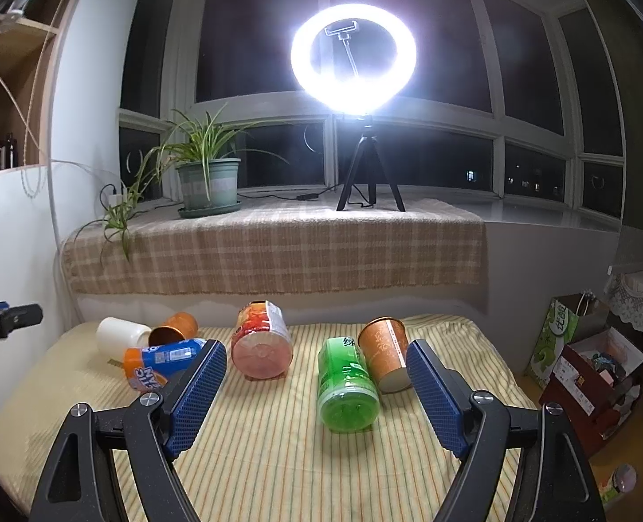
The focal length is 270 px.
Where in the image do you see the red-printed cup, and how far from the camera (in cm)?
(262,345), 32.4 cm

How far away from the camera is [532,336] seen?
55.7cm

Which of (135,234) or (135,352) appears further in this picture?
(135,234)

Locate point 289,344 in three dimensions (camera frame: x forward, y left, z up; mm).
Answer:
(334, 41, -106)

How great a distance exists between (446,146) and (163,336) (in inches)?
52.19

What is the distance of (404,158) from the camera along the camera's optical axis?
1.15 m

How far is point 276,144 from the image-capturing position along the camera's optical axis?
110.4 centimetres

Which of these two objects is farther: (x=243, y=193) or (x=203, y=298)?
(x=243, y=193)

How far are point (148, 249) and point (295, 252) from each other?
280 millimetres

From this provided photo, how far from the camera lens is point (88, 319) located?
0.48 m

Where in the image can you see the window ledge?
[278,250]

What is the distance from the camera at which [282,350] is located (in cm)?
33.2

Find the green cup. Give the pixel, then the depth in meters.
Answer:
(346, 385), 0.249 meters

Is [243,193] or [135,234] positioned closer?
[135,234]

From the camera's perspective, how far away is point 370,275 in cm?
46.7

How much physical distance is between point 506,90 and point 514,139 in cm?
28.3

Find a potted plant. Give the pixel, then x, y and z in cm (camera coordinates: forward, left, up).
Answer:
[207,184], at (44.2, 20.2, 13.8)

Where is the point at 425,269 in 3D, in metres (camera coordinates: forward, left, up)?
(0.467, -0.186, -0.014)

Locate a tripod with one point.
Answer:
[353, 55]

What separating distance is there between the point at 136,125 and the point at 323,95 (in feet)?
2.44

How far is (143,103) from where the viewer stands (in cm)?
82.6

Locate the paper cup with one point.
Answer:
[386,354]

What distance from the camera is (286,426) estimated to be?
264 mm
